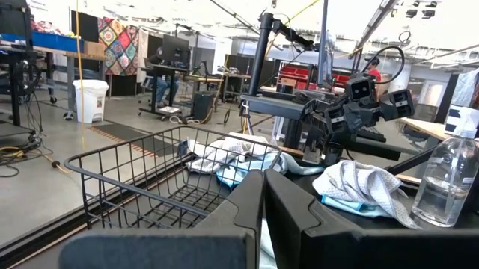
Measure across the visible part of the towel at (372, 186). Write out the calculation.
Real size ≈ 8.5 cm
Edge pixels: (366, 203), (380, 168)
Size in pixels = √((380 − 366)² + (203 − 168)²) = 38 px
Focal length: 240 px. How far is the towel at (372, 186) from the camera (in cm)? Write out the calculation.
Distance = focal length × real size / size in pixels = 240 × 8.5 / 38 = 53.7 cm
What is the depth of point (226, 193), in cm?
50.7
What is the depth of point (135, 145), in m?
2.961
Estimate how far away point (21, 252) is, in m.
0.289
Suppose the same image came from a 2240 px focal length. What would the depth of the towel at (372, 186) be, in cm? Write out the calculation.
Distance = focal length × real size / size in pixels = 2240 × 8.5 / 38 = 501.1 cm
